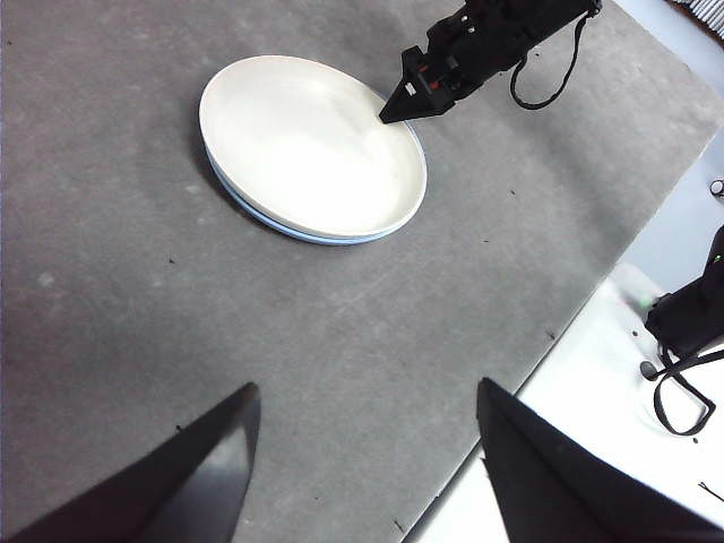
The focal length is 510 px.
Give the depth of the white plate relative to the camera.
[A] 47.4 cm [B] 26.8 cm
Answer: A
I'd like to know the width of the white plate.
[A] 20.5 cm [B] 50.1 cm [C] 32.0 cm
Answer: A
